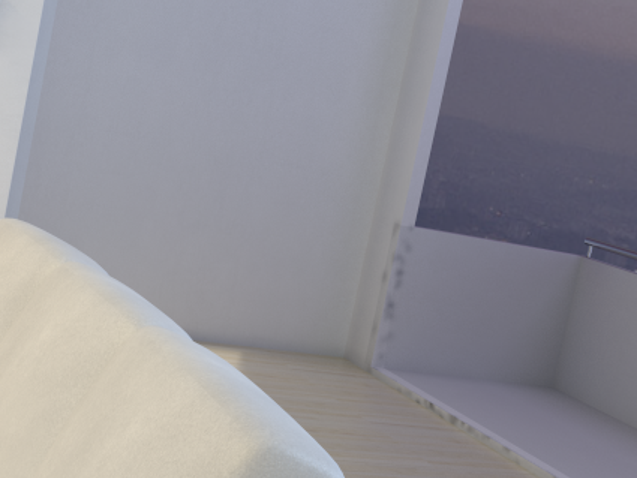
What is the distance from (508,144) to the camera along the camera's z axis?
32.7 ft

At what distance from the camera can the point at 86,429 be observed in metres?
2.09

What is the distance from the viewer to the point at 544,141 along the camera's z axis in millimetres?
9838

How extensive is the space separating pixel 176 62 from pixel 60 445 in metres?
4.45

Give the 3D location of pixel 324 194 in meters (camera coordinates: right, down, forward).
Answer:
(0.03, -0.23, 6.86)

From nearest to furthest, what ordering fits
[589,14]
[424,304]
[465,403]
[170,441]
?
[170,441] → [465,403] → [424,304] → [589,14]

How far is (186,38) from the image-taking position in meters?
6.44

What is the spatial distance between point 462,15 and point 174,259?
435 centimetres

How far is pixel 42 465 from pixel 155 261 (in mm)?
4398

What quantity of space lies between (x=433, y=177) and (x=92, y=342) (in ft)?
26.3

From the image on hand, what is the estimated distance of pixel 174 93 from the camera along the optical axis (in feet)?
21.2

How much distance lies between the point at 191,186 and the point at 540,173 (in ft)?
13.1

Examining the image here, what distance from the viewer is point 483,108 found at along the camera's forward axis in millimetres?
10054

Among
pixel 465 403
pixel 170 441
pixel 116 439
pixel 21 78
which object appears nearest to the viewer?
pixel 170 441

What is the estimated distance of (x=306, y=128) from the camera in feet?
22.2

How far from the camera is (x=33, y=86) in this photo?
16.6 feet

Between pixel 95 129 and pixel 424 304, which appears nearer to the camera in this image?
pixel 95 129

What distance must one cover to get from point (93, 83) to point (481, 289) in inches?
87.4

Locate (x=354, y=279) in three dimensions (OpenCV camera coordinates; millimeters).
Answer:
(191, 213, 7002)

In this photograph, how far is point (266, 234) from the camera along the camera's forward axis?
677cm

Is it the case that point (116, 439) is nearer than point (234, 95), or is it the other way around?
point (116, 439)

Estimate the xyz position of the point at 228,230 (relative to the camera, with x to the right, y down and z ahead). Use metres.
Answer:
(-0.44, -0.04, 6.69)

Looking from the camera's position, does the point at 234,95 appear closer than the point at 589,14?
Yes
